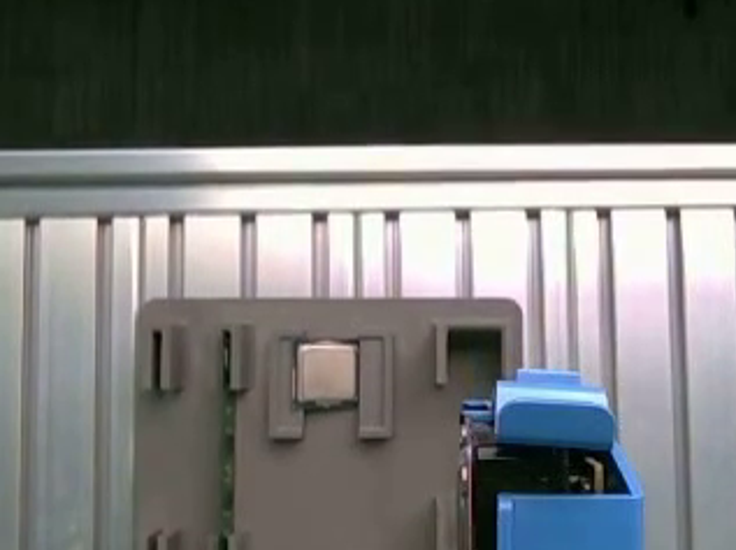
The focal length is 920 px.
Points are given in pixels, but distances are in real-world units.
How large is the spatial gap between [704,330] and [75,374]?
0.35 m

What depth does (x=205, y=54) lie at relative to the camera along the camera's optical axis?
55.52 inches

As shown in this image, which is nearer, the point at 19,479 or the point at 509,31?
the point at 19,479

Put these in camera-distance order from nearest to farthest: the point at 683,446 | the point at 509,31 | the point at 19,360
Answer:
the point at 683,446
the point at 19,360
the point at 509,31

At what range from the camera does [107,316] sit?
1.717 feet

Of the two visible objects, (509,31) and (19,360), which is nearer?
(19,360)

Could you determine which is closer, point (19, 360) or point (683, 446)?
point (683, 446)

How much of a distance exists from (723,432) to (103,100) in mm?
1142

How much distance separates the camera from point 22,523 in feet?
1.68

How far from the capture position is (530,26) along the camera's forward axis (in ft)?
4.53

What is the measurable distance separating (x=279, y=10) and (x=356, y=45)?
12.6 centimetres

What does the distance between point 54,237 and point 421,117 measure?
0.90 meters

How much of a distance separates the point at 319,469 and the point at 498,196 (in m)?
0.18

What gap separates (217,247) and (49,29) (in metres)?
1.05

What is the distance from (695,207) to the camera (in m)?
0.51

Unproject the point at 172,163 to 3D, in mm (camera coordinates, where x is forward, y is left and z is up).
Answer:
(532, 107, 62)

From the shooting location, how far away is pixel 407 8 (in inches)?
55.02

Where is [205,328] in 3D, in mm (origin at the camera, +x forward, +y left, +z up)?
(508, 86, -29)

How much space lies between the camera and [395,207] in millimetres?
520

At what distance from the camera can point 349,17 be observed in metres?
1.40

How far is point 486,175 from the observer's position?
52.1 centimetres

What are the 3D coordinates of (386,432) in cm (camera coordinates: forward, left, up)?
(48.8, -1.1, -8.4)

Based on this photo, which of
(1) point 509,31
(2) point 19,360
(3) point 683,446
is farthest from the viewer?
(1) point 509,31
